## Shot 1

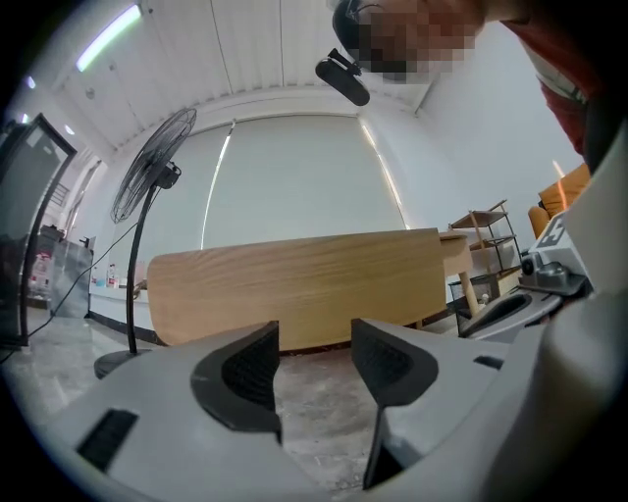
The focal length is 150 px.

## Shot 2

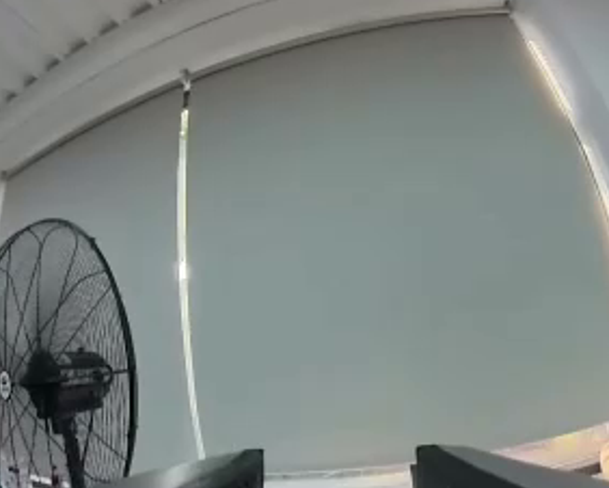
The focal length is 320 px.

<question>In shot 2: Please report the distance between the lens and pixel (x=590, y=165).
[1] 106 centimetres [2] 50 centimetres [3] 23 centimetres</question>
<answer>1</answer>
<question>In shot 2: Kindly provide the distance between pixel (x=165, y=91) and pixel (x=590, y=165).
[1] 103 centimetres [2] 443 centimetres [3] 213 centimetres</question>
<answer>3</answer>
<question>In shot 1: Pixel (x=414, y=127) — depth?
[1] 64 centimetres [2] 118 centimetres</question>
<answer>2</answer>
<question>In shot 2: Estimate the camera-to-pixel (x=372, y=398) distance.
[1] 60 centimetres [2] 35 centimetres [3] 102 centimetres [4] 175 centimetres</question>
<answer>3</answer>
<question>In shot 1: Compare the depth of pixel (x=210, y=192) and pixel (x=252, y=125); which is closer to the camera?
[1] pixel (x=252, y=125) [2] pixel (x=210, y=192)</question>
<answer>2</answer>
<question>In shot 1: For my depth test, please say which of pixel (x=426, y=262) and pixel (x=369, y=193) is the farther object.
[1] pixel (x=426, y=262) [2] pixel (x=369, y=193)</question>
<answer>2</answer>
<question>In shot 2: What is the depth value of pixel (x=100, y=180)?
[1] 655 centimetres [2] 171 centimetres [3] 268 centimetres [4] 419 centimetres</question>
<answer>2</answer>
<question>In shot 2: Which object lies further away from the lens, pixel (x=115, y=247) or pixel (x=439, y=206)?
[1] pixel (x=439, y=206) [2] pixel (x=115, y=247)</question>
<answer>2</answer>
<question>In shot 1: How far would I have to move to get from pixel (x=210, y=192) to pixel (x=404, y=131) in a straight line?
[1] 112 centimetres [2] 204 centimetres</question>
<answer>2</answer>
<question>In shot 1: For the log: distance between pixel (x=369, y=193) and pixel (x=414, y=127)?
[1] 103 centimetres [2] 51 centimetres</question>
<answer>1</answer>
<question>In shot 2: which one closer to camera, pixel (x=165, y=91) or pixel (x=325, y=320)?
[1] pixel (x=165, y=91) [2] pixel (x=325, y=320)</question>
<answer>2</answer>
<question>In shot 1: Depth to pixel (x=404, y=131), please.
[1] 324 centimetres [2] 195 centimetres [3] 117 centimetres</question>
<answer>3</answer>
